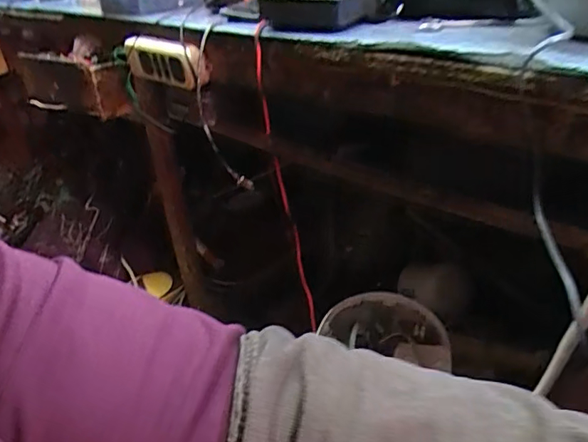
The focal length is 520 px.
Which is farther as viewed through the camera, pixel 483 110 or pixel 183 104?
pixel 183 104

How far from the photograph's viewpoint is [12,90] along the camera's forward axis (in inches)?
66.87

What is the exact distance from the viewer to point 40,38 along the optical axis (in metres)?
1.07

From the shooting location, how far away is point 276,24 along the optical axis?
1.826ft

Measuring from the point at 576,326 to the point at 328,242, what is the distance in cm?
101.8

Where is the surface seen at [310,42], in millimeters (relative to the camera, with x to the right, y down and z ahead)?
(17, -179, 520)

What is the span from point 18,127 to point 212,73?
1328 mm

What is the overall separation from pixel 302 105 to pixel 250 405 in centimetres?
46.7

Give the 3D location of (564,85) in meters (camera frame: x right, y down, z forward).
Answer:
(0.194, -0.097, 0.372)

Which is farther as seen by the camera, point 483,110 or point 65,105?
point 65,105

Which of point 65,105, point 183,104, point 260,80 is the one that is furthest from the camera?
point 65,105

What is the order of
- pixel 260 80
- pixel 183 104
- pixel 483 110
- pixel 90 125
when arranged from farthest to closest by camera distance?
pixel 90 125, pixel 183 104, pixel 260 80, pixel 483 110

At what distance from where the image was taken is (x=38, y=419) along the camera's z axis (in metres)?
0.19

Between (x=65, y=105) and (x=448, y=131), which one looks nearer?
(x=448, y=131)

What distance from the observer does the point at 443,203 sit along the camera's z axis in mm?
590

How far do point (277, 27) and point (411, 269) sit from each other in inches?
30.80

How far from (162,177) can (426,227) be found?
1.827 feet

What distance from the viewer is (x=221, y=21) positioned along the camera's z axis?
65.9cm

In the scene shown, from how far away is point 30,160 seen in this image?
172.7 centimetres

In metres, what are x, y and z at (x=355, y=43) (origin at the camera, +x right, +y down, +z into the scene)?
(0.057, -0.163, 0.476)

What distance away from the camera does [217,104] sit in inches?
29.63

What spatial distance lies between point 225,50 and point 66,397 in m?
0.51

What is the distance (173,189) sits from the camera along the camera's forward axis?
1086mm
